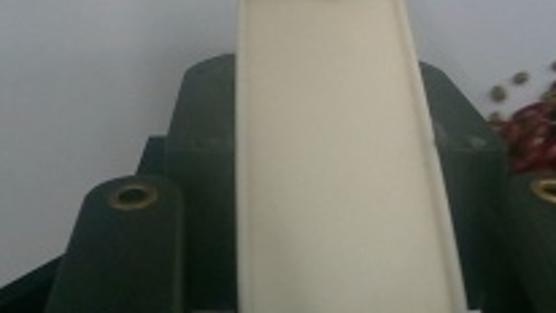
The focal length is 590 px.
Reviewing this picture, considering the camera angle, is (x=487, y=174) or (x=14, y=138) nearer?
(x=487, y=174)

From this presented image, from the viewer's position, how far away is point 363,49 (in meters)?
0.087

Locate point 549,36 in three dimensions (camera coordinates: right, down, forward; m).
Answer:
(0.103, -0.046, 0.221)

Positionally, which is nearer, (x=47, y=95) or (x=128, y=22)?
(x=47, y=95)

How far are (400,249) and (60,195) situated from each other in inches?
4.82

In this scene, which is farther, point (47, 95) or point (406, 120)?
point (47, 95)

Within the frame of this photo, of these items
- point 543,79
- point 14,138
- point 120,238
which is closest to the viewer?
point 120,238

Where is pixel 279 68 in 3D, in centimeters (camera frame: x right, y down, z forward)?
(0.0, -1.3, 8.6)

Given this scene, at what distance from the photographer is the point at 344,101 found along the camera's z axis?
3.27 inches

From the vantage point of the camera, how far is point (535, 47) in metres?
0.217

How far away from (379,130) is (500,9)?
6.83 inches

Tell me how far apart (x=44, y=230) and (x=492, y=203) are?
0.123 meters

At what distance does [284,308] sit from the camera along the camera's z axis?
0.068 m

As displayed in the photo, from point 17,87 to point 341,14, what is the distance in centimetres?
13.7

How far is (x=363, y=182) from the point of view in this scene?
0.077 meters

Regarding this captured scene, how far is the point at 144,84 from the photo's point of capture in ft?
0.634

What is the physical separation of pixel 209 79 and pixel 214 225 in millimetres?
30

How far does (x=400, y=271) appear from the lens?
2.78 inches

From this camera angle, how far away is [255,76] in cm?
8.6

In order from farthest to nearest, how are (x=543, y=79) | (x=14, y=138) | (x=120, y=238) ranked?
(x=543, y=79) > (x=14, y=138) > (x=120, y=238)

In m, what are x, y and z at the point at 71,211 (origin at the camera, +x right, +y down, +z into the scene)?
(-0.058, 0.015, 0.165)

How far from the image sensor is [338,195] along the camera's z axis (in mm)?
76
